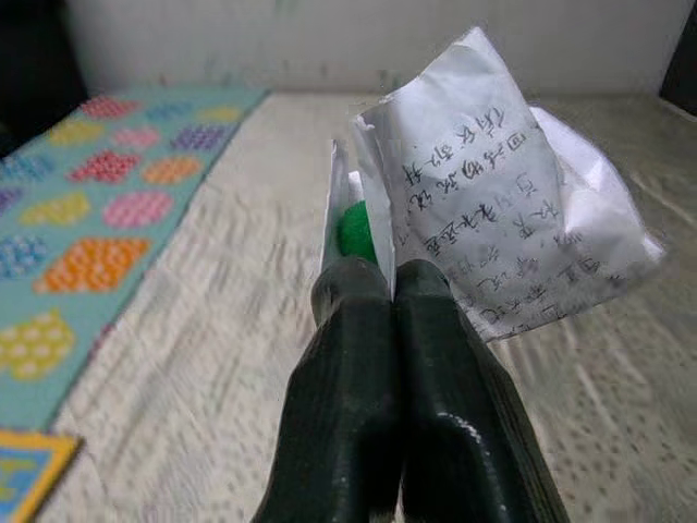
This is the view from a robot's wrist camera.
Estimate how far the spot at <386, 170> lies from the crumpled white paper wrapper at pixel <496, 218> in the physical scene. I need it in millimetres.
That's roughly 32 mm.
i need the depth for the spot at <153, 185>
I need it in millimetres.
It's roughly 903 mm from the lens.
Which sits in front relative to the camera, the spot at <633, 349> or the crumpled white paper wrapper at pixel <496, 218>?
The crumpled white paper wrapper at pixel <496, 218>.
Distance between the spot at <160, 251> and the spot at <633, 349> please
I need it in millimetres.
My estimate is 699 mm.
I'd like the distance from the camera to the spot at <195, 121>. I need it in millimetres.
The spot at <195, 121> sits about 1165 mm away.
